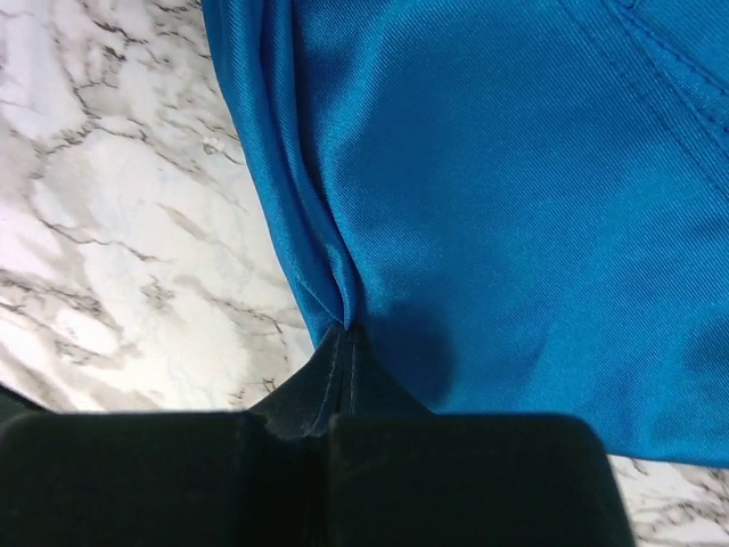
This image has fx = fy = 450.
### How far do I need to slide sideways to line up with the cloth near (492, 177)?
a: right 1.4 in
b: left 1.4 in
a: right 1.4 in

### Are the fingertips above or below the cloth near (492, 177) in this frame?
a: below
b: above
a: below

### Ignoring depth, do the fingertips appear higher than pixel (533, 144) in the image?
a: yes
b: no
b: no

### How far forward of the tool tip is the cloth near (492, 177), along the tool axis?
0.3 in

